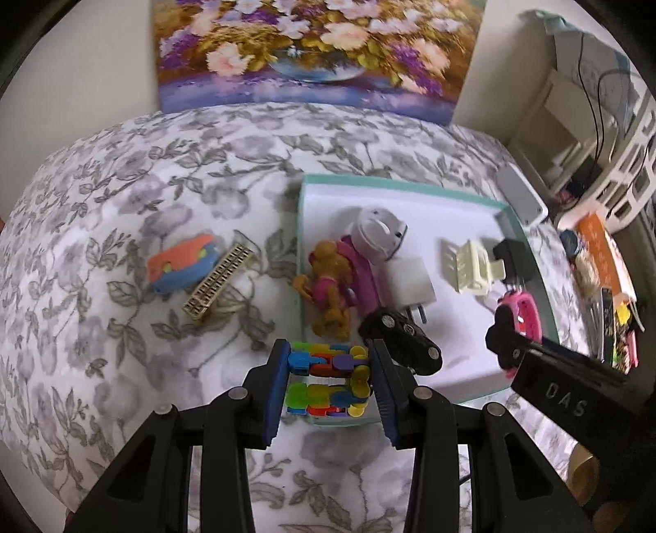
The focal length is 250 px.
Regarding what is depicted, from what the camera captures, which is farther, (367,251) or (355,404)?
(367,251)

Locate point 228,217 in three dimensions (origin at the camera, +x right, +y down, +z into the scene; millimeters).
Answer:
(-105, -69, 250)

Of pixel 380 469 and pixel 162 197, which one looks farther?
pixel 162 197

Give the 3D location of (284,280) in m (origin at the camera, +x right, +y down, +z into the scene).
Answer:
(-0.039, -0.001, 0.226)

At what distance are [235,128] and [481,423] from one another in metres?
0.433

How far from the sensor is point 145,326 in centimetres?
18.9

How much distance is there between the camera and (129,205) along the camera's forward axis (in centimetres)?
24.4

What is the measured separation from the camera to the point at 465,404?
0.629 feet

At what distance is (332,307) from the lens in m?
0.178

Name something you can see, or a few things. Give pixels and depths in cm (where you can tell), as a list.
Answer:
- orange-blue toy (183, 263): 20.0 cm
- bear doll (330, 281): 18.9 cm
- teal-rimmed white tray (404, 187): 26.8 cm
- gold comb (219, 283): 20.2 cm
- multicoloured block toy (326, 379)

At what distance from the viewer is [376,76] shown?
337 millimetres

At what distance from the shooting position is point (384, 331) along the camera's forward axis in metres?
0.183

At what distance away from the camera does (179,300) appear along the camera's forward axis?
20.5cm

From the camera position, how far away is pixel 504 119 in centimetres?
43.1

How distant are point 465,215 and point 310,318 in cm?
24.8

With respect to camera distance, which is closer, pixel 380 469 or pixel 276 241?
pixel 380 469

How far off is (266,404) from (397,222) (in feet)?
0.678

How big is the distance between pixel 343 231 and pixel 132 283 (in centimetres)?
23.0
